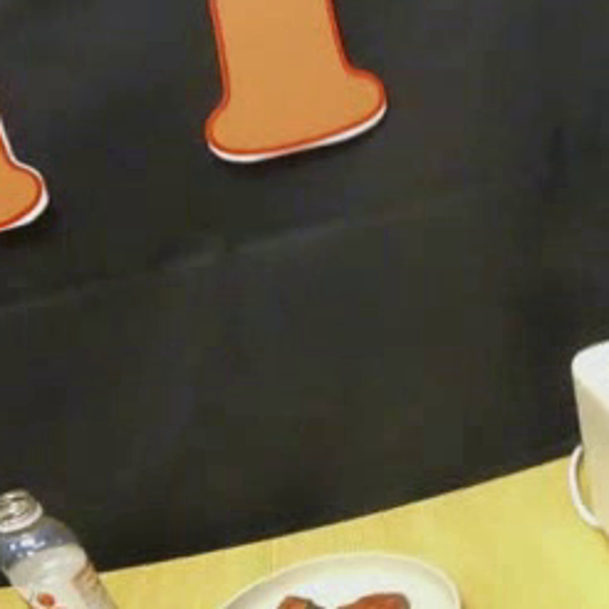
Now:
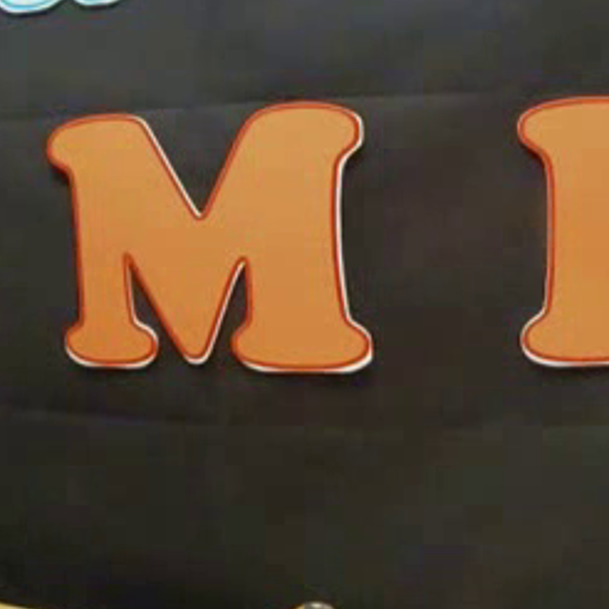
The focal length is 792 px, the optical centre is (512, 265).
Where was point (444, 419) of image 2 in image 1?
[150, 256]
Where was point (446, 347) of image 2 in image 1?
[128, 169]
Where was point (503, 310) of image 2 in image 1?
[180, 110]
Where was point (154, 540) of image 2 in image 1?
out of view
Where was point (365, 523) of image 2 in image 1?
[101, 408]
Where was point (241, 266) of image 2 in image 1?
out of view
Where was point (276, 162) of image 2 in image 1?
out of view
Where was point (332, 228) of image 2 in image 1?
out of view
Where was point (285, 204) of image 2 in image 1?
out of view
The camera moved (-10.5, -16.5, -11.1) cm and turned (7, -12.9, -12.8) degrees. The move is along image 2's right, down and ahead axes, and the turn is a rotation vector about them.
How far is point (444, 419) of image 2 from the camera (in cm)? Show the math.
Same point in image 1: (150, 256)
Lens distortion: too large to triangulate
Depth by eye ≈ 83.5 cm
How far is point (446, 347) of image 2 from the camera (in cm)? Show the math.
Same point in image 1: (128, 169)
Lens distortion: too large to triangulate
Depth by eye ≈ 82.7 cm
